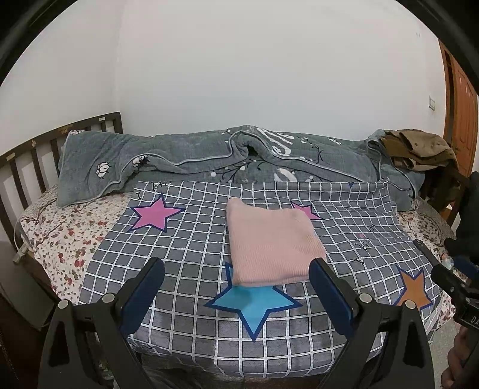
Weighing the pink knitted garment at pixel 271,244 against the rumpled grey quilt at pixel 239,159 for camera distance, the nearer is the pink knitted garment.
The breadth of the pink knitted garment at pixel 271,244 is about 19 centimetres.
A string stretched from the pink knitted garment at pixel 271,244 to the rumpled grey quilt at pixel 239,159 would measure 40 centimetres.
